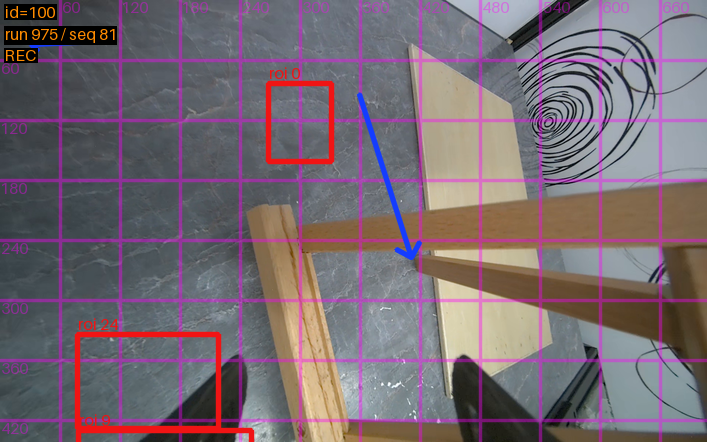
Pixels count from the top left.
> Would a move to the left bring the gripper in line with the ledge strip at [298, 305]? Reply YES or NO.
YES
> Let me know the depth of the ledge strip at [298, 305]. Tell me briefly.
Its depth is about 15.9 centimetres.
